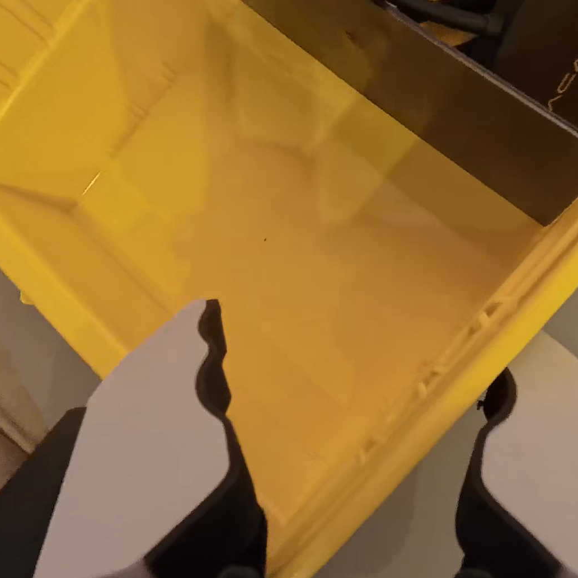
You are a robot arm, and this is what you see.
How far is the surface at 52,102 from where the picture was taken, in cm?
21.0 cm.

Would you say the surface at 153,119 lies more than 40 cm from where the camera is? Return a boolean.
False

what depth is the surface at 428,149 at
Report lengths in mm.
Close to 187 mm.

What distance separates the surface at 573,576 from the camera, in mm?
About 51 mm.

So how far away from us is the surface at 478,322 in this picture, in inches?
Around 4.3 in.

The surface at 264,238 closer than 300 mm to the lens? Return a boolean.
True

